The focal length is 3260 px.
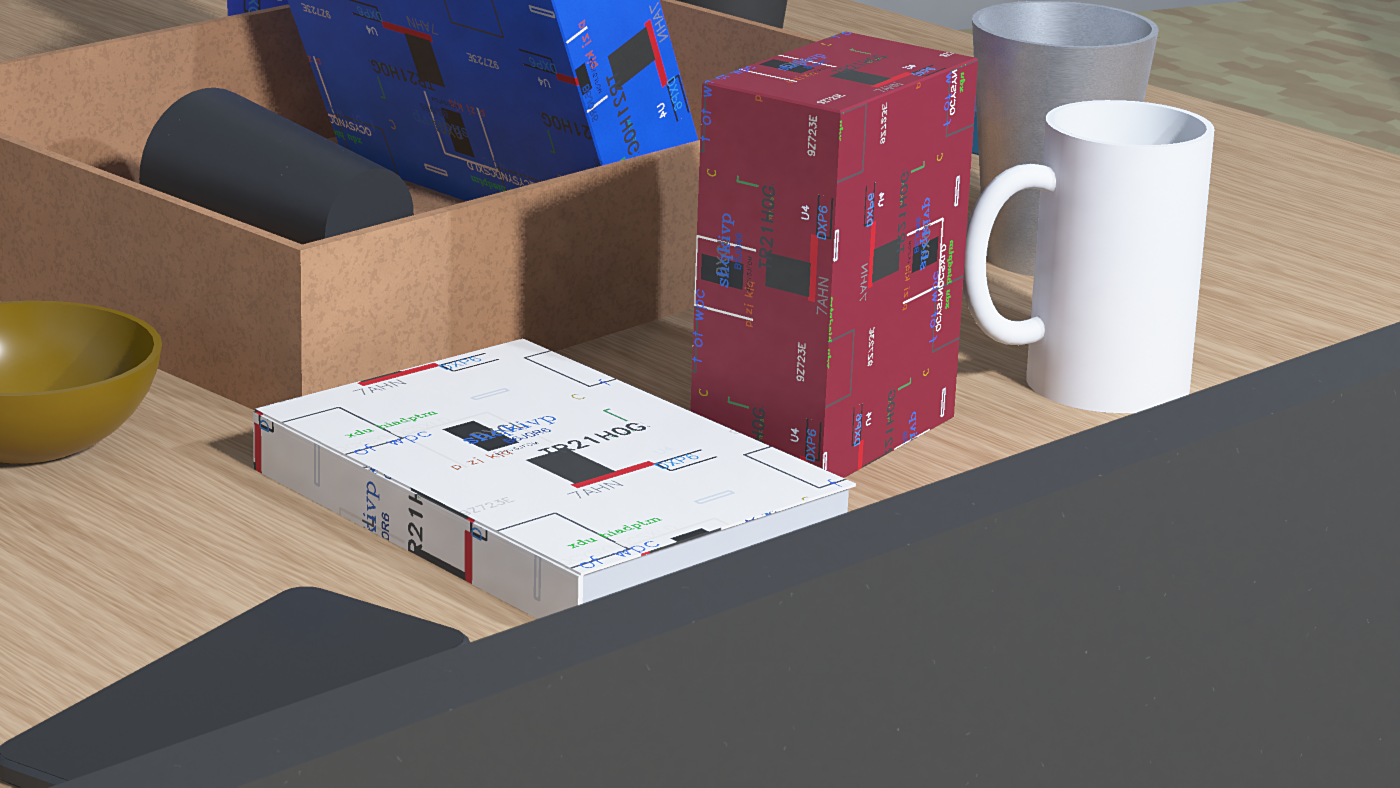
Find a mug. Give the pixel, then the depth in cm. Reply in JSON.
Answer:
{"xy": [1106, 254], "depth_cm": 131.2}

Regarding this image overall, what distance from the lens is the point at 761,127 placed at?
1213 millimetres

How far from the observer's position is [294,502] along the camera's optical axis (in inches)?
47.93

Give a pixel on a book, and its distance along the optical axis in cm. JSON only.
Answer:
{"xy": [537, 474], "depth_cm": 118.6}

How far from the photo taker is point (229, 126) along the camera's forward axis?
1.44 m

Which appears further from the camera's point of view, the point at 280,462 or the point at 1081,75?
the point at 1081,75

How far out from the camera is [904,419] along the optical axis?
4.223 feet

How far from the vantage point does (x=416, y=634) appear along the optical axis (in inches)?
43.08

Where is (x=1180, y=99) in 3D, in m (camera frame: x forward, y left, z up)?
(1.789, -0.264, 0.162)

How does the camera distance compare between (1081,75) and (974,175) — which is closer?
(1081,75)

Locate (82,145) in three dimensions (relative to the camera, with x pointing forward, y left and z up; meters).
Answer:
(1.539, 0.292, 0.118)

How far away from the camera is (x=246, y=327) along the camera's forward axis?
1.29 m

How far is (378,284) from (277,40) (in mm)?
351

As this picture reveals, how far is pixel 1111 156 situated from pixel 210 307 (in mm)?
366

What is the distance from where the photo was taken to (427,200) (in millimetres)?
1561

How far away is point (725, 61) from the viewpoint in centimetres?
162.9

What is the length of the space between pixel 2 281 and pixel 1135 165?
49.1 cm

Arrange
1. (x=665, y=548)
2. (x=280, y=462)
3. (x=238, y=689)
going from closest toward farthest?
(x=238, y=689)
(x=665, y=548)
(x=280, y=462)

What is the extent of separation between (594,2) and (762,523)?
1.150ft
